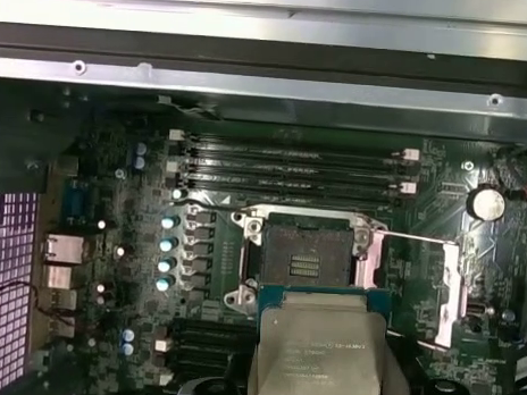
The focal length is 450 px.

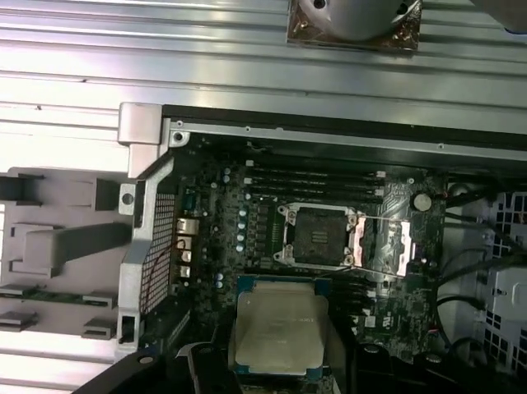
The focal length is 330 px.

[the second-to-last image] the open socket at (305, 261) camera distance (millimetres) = 296
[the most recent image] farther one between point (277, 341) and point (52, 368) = point (52, 368)
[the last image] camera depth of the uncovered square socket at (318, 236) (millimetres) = 382
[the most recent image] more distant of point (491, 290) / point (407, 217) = point (407, 217)
